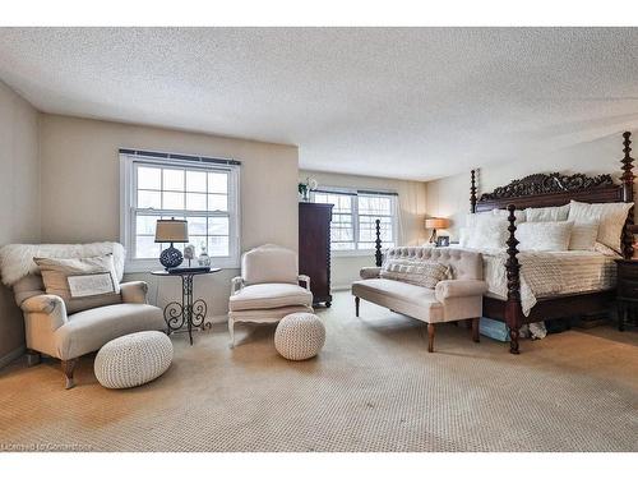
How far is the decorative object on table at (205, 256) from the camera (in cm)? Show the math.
Edges: (204, 247), (204, 266)
Real size ≈ 21.8 cm
Size in pixels = 266 − 247 = 19 px
Focal length ≈ 300 px
Distance = focal length × real size / size in pixels = 300 × 21.8 / 19 = 344.2 cm
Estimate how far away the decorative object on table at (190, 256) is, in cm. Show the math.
Edges: (189, 243), (189, 267)
Real size ≈ 26.0 cm
Size in pixels = 267 − 243 = 24 px
Distance = focal length × real size / size in pixels = 300 × 26.0 / 24 = 325.0 cm
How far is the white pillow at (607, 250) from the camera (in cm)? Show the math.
Edges: (594, 245), (620, 257)
Real size ≈ 32.9 cm
Size in pixels = √((620 − 594)² + (257 − 245)²) = 29 px
Distance = focal length × real size / size in pixels = 300 × 32.9 / 29 = 340.3 cm
